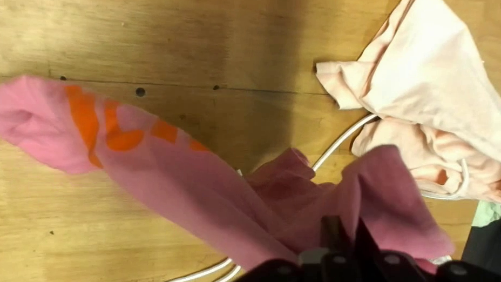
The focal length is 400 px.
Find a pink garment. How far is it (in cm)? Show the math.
Location: (414, 80)
Endpoints: (379, 30), (464, 197)
Size in pixels = sqrt((464 - 379)^2 + (197 - 30)^2) = 187 px
Real size: about 23.0 cm
Distance = focal length * real size / size in pixels = 400 * 23.0 / 187 = 49.2 cm
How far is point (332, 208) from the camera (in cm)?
17.2
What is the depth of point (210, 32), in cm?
40.2
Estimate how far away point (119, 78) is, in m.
0.391
